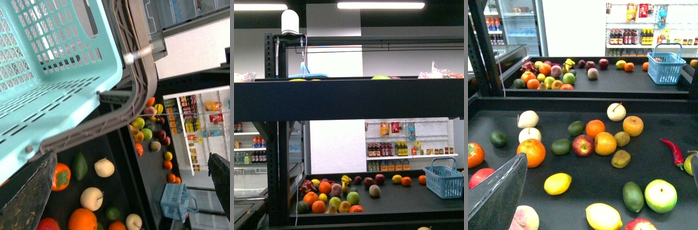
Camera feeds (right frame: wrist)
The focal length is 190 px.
> how wide would u say the red apple at [583, 145] is
(Unit: centimeters) Leave out the unit.
7.9
> Would you say the green avocado at [560, 147] is wider than 4.4 cm? (yes/no)
Yes.
> How far does the camera sit from the red apple at [583, 145] in centimeters? Leave out the unit.
67.1
> Order the shelf at [659, 125] and the green avocado at [560, 147] by distance to the camera: which is closest?
green avocado
